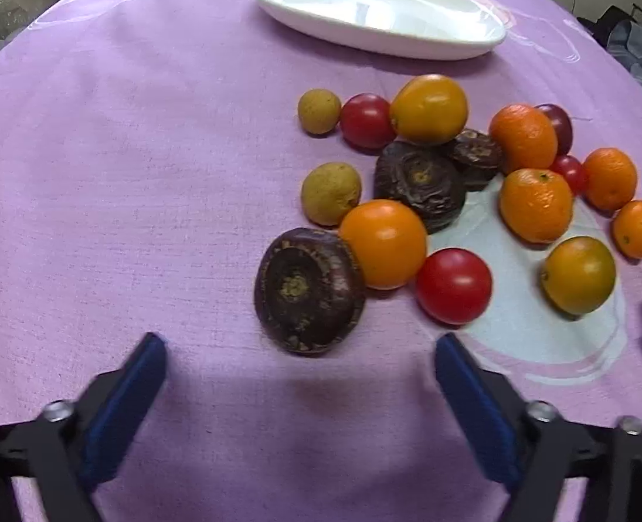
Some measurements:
[INFO] depth of the point at (181, 61): 228 mm
[INFO] camera range to the point at (79, 33): 249 mm
[INFO] the point at (27, 146) depth estimate: 171 mm
[INFO] true distance the point at (181, 61) to the point at (136, 37): 79 mm
